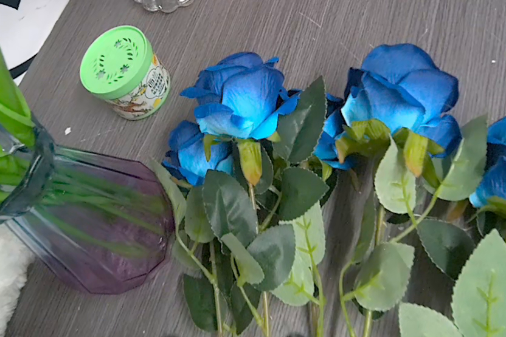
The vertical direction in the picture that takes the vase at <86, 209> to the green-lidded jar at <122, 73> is up.
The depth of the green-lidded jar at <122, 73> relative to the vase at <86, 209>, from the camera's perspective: farther.
